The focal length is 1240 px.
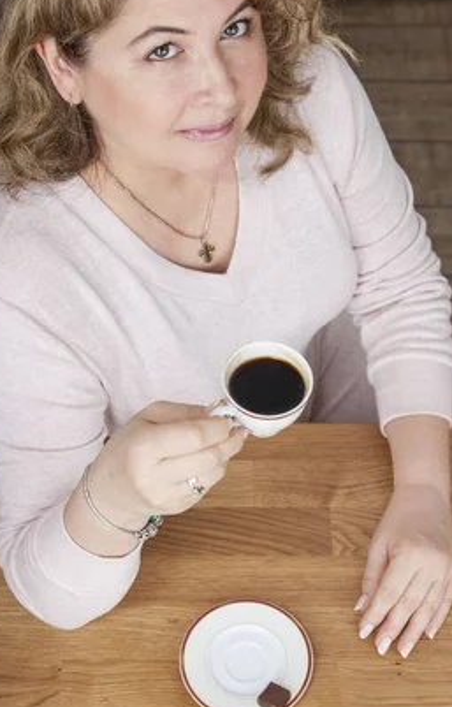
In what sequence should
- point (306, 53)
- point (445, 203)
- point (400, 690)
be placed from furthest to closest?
point (445, 203)
point (306, 53)
point (400, 690)

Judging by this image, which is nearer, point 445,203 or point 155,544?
point 155,544

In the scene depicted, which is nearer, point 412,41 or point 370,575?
point 370,575

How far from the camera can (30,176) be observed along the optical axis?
4.50 ft

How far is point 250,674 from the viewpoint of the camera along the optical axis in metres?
1.27

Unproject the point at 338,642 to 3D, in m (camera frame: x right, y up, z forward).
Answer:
(0.12, -0.30, 1.29)

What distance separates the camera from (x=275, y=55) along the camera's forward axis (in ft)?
4.78

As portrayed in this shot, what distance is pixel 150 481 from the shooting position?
112cm

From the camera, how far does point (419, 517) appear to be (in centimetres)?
135

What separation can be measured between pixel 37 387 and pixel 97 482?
183mm

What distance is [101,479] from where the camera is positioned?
3.85 ft

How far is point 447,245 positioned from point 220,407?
5.49 ft

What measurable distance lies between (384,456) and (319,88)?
1.51 ft

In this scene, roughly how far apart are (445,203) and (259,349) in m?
1.71

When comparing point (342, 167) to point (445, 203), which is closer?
point (342, 167)

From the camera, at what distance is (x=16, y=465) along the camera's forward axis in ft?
4.32

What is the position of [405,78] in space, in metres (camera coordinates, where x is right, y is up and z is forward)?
(0.44, 0.68, 3.05)

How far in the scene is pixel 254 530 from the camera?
1.37 metres

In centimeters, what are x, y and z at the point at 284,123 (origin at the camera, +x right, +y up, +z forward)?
(7, 28, 149)

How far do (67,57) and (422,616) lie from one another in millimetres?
692

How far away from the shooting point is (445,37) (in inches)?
124

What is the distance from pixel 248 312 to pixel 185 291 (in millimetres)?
101

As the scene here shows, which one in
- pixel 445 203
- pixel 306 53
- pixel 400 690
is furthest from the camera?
pixel 445 203
